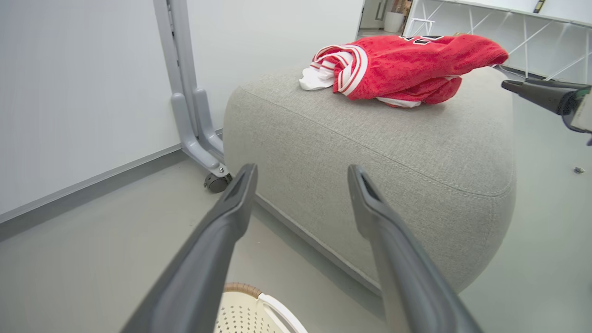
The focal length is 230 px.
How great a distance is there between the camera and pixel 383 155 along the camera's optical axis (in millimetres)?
319

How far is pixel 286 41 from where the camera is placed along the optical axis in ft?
2.813

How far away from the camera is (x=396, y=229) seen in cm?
7.2

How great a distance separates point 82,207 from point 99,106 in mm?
275

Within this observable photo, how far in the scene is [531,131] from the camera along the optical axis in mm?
1238

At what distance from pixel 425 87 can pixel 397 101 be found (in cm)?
4.4

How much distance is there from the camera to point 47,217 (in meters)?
0.523

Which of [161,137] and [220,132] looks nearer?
[161,137]

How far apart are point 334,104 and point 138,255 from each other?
20.60 inches

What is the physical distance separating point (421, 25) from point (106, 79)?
12.255 ft

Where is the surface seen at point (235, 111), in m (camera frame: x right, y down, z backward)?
(-0.128, -0.099, -0.474)

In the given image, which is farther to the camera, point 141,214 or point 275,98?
point 141,214

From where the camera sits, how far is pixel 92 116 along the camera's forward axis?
19.52 inches

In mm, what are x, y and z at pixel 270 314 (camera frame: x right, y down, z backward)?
(-35, 212, -302)

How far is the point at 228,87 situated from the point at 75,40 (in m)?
0.392

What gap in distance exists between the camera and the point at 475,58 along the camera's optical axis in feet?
0.986

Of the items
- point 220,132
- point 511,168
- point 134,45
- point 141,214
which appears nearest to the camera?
point 511,168

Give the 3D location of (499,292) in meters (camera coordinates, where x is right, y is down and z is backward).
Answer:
(0.470, 0.310, -0.495)

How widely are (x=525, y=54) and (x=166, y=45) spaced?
142.51 inches

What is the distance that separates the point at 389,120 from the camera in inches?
14.00

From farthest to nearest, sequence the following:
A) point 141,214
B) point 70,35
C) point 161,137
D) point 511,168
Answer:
point 161,137 > point 141,214 > point 70,35 > point 511,168

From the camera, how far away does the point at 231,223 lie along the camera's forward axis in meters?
0.075

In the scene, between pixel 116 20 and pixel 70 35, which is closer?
pixel 70 35
